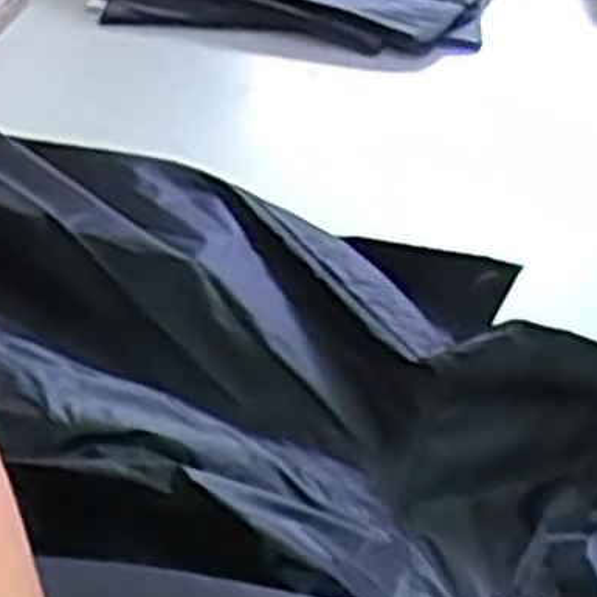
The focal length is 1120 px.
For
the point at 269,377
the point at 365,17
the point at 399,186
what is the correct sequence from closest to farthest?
the point at 269,377 → the point at 365,17 → the point at 399,186

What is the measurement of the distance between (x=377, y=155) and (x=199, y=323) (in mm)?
610

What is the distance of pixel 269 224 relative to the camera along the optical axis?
1.879ft

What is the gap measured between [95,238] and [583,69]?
51.3cm

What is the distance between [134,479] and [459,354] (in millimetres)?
158

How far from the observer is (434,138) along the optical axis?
41.01 inches

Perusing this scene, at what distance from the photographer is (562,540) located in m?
0.432

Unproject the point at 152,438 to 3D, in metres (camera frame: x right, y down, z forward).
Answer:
(-0.056, 0.054, 0.430)

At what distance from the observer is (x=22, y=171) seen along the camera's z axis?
1.932 ft

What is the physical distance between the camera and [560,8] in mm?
892

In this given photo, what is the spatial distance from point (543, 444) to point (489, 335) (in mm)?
49

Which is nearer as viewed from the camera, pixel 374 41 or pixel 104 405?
pixel 104 405

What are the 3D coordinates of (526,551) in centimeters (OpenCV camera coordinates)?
(8.5, 9.5, 43.3)

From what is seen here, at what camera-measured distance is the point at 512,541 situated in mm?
442

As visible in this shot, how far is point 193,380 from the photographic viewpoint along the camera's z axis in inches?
19.72

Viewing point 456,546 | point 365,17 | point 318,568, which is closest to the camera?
point 318,568

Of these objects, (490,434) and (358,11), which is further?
(358,11)

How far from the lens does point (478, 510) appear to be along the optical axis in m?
0.453

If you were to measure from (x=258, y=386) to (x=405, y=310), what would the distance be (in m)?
0.077

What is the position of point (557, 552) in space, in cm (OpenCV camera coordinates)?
(9.5, 9.4, 42.9)

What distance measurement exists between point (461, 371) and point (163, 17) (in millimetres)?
454

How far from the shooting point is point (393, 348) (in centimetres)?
49.8

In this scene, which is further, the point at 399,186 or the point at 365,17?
the point at 399,186
